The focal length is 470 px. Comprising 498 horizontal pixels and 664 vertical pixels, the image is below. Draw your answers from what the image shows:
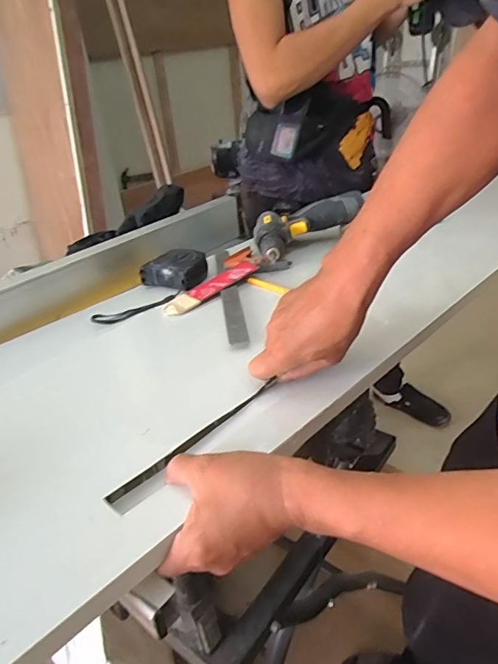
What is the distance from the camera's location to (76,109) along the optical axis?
1556 mm

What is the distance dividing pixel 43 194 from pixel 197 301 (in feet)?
4.899

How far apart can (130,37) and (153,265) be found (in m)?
1.420

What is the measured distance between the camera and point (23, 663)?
10.94 inches

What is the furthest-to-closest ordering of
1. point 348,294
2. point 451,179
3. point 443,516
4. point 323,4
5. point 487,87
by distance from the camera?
point 323,4 > point 348,294 > point 451,179 > point 487,87 > point 443,516

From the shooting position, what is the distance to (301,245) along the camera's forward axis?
76.1 centimetres

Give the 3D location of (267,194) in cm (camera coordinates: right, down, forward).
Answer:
(4.0, -30.0, 102.1)

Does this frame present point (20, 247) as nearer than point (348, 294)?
No

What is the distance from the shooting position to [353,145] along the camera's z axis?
1.035m

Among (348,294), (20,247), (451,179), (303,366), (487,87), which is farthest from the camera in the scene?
(20,247)

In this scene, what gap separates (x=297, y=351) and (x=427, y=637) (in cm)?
51.4

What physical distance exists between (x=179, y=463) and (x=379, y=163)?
970mm

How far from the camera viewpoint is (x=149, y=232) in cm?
75.3

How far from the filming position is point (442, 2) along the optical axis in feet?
2.739

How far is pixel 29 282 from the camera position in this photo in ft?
2.012

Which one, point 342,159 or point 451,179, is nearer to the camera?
point 451,179

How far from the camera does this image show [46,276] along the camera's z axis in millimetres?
628

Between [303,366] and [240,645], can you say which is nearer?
[303,366]

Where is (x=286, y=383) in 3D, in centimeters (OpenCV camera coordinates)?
(3.7, 5.2, 47.1)

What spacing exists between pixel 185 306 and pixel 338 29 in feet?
1.911

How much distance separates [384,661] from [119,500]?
90.3cm

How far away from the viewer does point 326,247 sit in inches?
29.97

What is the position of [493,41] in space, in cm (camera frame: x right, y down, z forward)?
(16.9, -20.0, 32.2)
